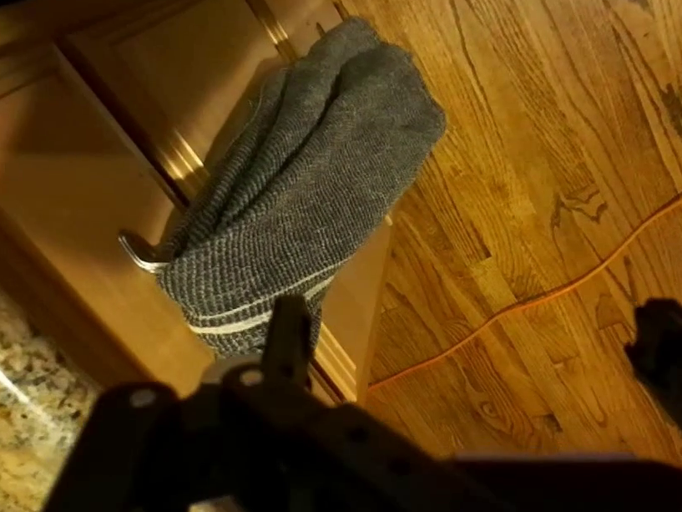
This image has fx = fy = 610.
Find the distance between the spot at (246,357) and the camera. Measure in mm. -> 123 mm
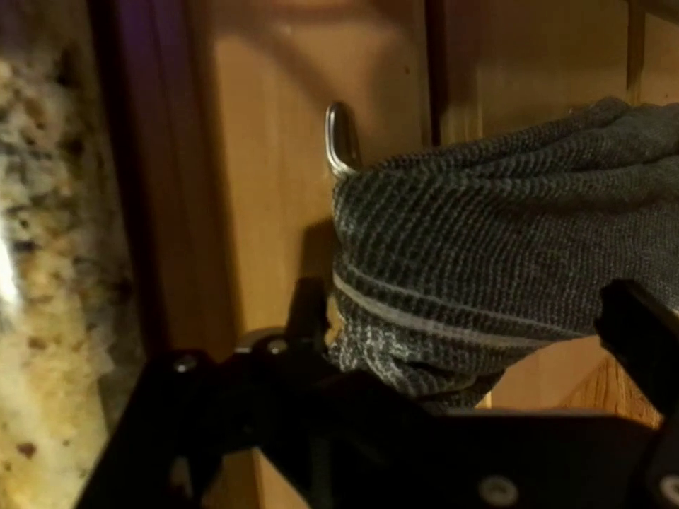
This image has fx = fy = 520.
Find the distance between the spot at (499,373) and the camera. Measure in mm. -> 222 mm
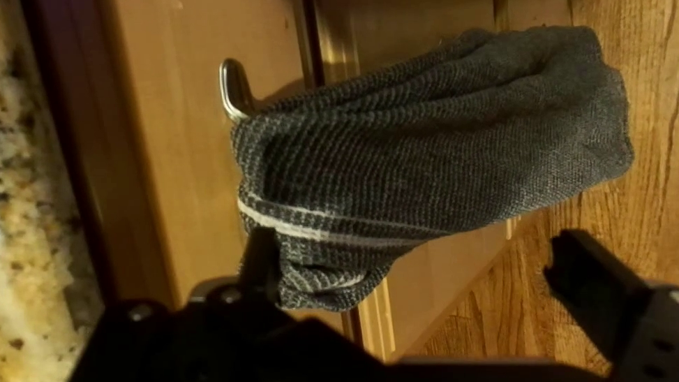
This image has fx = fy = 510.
Find the distance between the spot at (7,263) and the camera. Measure in mm. -> 138 mm
